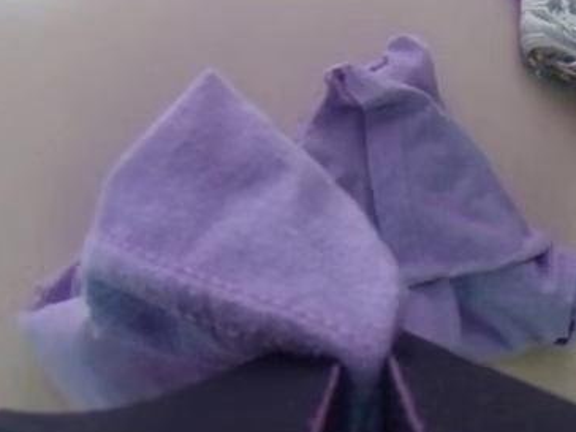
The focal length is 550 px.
Between the spot at pixel (0, 98) and the spot at pixel (462, 193), the one that comes first in depth is the spot at pixel (0, 98).
Between the spot at pixel (29, 334) and the spot at pixel (328, 303), the one lying at greater depth is the spot at pixel (29, 334).
The spot at pixel (323, 60) lies at roughly 379 mm from the camera.
